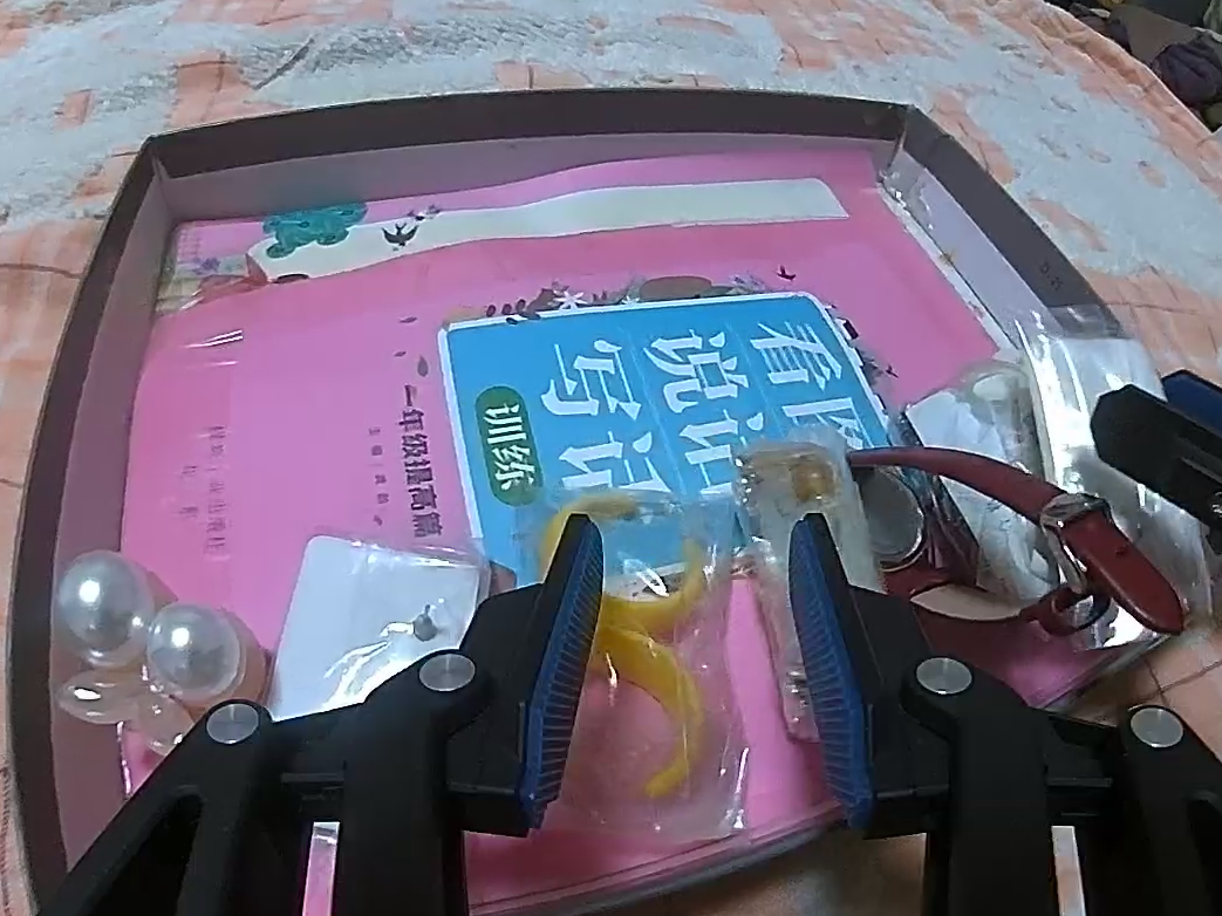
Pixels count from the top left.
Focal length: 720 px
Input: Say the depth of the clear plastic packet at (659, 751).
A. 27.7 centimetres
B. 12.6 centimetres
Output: B
